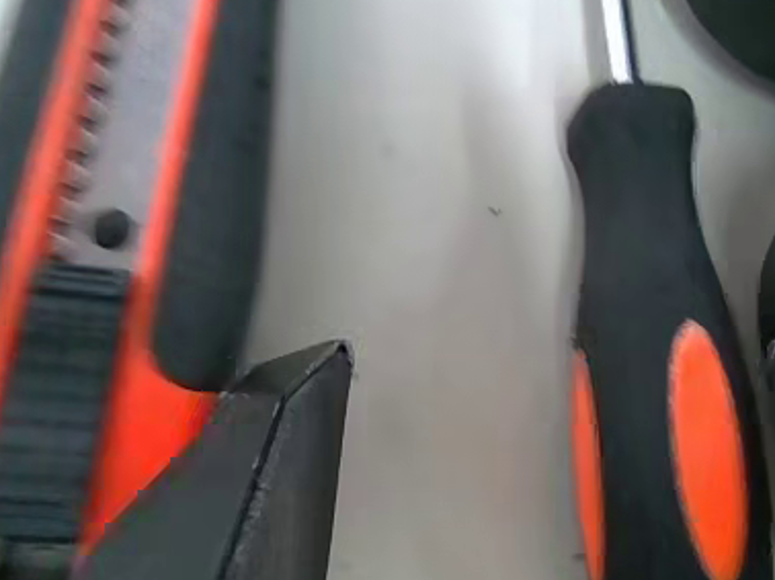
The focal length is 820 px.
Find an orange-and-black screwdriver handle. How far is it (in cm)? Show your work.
Pixel: (665, 447)
Opposite edges: (570, 408), (751, 389)
Apparent size = √((751 - 570)² + (408 - 389)²) = 182 px
Physical size ≈ 2.4 cm
Distance = focal length · physical size / apparent size = 820 · 2.4 / 182 = 10.8 cm
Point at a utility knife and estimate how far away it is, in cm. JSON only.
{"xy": [87, 183], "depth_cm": 9.9}
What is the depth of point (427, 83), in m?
0.13
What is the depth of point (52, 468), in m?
0.09
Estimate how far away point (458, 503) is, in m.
0.11
